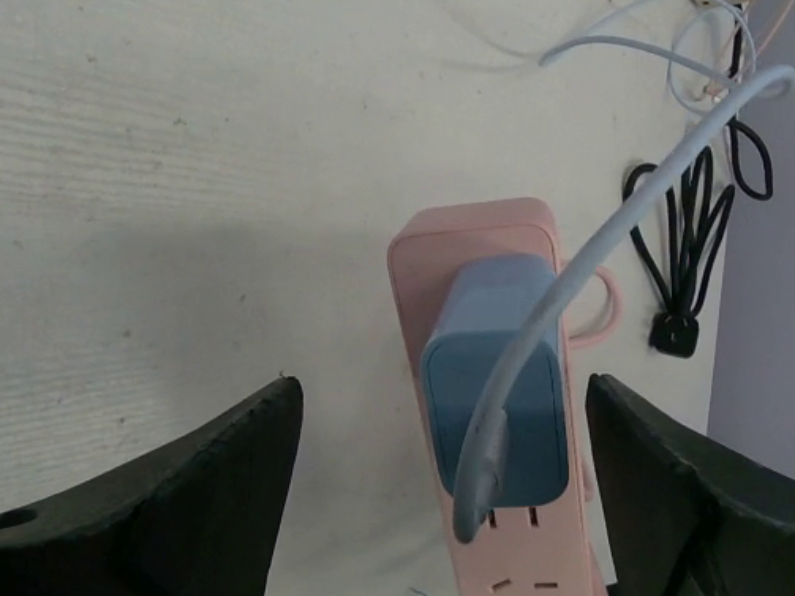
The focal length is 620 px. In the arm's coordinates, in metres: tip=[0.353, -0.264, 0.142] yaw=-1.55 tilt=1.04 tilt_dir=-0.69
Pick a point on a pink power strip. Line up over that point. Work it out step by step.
Pink power strip: pixel (527, 574)
Spot straight below the gripper: (445, 385)
Offset right in the image ≈ 0.045 m
Offset up in the image ≈ -0.075 m
Image right, in the arm's axes = (cos(yaw), sin(yaw)) = (cos(-1.55), sin(-1.55)) = (0.021, -1.000)
Image up, in the arm's axes = (-sin(yaw), cos(yaw)) = (1.000, 0.021)
Move = offset right × image right + offset up × image up = 0.045 × (0.021, -1.000) + (-0.075) × (1.000, 0.021) = (-0.074, -0.047) m
Goal = tip + move = (0.353, -0.264) + (-0.074, -0.047) = (0.279, -0.311) m
Distance to move = √((-0.074)² + (-0.047)²) = 0.088 m
Lined up to begin with (within 0.02 m)? 0.088 ≥ 0.02, so no
